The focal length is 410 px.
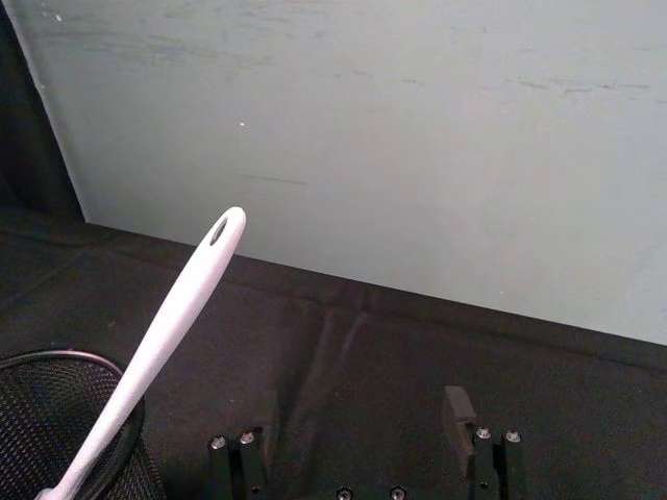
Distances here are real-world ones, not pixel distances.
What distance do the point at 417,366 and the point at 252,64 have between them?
521mm

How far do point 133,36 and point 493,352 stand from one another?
2.301 ft

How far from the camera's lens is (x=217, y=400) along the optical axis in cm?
28.4

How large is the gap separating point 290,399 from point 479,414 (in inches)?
5.09

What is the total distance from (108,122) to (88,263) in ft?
1.551

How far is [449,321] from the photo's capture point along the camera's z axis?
1.133 ft

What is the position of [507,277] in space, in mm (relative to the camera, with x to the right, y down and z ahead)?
(297, 46, 699)

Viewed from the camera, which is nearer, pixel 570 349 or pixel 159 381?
pixel 159 381

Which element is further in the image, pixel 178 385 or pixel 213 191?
pixel 213 191

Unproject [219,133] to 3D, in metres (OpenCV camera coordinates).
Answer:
(-0.195, -0.200, 0.702)

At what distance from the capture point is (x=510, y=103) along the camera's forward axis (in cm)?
55.3

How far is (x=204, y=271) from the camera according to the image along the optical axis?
0.120m

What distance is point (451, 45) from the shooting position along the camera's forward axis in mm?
535

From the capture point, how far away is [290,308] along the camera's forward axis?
0.353 meters

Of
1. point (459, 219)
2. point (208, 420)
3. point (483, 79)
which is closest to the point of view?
point (208, 420)

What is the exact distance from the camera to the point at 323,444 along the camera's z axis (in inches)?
10.20

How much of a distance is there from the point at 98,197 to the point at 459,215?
0.733 metres

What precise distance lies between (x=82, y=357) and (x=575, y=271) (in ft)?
2.281

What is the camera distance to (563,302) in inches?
27.42

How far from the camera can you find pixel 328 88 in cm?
60.9

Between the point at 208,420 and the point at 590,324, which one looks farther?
the point at 590,324

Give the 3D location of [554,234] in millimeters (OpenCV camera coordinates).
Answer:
(345, -24, 634)

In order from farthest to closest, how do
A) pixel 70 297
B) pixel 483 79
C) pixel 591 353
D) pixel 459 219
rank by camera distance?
pixel 459 219
pixel 483 79
pixel 70 297
pixel 591 353
